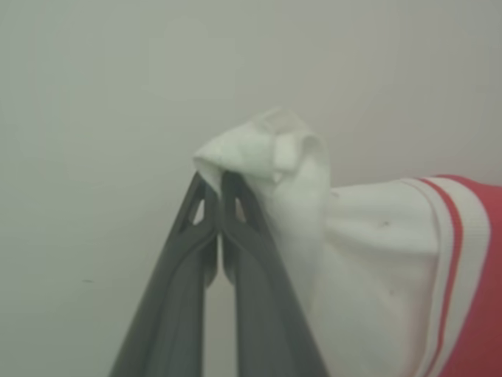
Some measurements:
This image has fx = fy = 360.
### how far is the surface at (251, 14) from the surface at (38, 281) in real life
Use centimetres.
26.5 centimetres

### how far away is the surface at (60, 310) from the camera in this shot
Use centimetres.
29.7 centimetres

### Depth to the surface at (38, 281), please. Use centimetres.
29.0 centimetres

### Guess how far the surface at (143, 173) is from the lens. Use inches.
10.9 inches

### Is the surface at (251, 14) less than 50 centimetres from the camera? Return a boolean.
true

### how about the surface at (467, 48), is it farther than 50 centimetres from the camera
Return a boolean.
false

